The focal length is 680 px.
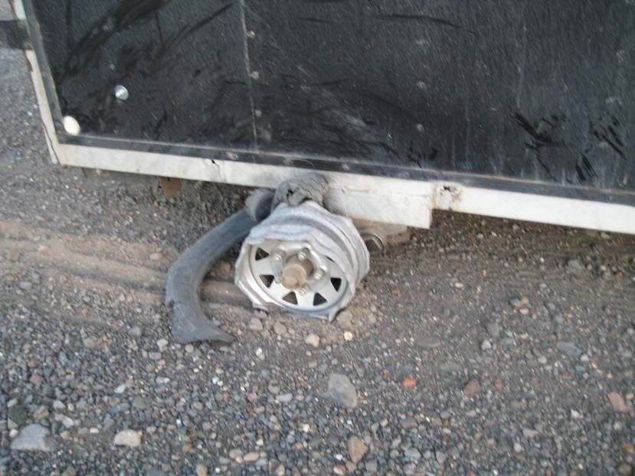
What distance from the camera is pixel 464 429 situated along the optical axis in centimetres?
229

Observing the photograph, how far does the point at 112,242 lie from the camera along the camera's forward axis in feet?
10.6

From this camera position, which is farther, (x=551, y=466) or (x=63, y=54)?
(x=63, y=54)

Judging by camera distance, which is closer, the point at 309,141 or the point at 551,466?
the point at 551,466

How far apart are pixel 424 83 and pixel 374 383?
3.61 ft

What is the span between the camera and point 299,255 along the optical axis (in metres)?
2.56

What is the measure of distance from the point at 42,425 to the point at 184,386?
49 centimetres

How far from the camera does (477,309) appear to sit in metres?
2.76

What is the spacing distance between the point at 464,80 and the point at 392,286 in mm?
947

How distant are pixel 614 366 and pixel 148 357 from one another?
1.74 metres

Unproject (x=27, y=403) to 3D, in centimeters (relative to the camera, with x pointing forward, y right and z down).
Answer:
(238, -101, 58)

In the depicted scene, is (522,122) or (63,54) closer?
(522,122)

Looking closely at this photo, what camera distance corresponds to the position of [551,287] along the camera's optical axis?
285 cm

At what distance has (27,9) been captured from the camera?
2.77 m

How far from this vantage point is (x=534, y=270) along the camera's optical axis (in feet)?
9.66

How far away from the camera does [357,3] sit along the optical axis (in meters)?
2.35

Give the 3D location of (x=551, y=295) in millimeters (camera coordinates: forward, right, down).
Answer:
(2809, 969, 236)

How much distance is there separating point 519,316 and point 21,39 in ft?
7.75

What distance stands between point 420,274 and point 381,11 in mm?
1151

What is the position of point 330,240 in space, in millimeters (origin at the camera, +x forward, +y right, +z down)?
(2514, 48, 10)

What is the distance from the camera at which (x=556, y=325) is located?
8.77ft
